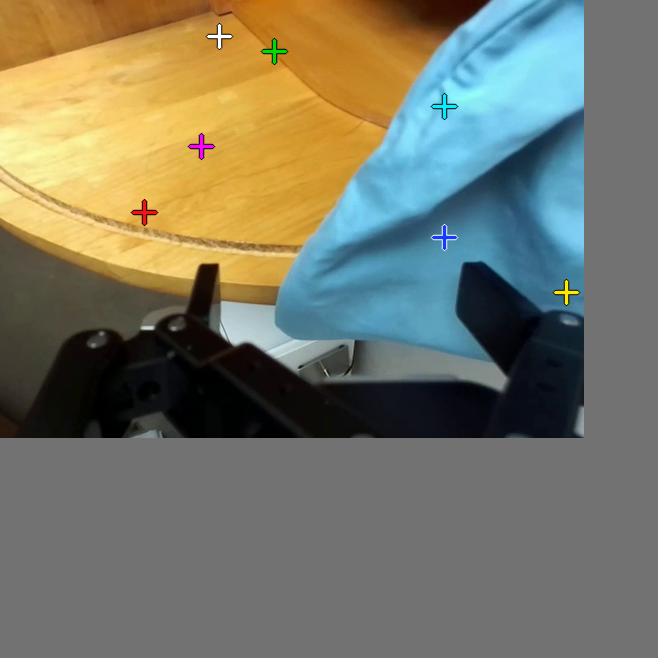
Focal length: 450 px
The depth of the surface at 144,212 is 25.0 cm.
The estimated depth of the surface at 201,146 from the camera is 29.2 cm.
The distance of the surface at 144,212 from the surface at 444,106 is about 18.3 cm.
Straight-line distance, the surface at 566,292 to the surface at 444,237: 4.3 cm.
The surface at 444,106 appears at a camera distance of 11.8 cm.
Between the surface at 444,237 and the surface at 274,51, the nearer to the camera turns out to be the surface at 444,237.
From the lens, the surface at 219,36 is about 41.2 cm away.
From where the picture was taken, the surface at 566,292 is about 16.2 cm away.
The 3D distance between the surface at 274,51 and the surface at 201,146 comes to 13.2 cm.
